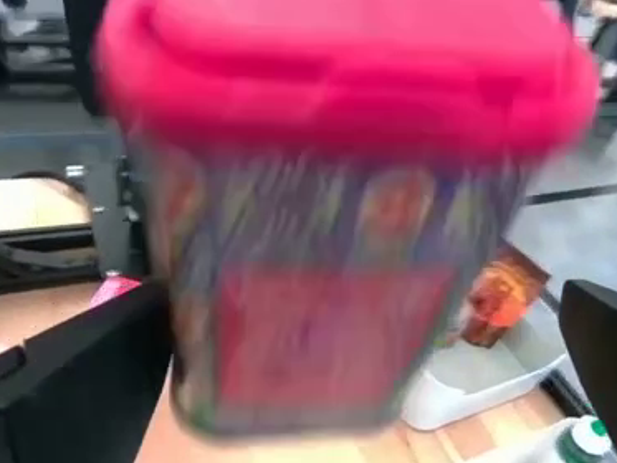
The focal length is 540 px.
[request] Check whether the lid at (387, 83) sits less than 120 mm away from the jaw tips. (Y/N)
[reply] Y.
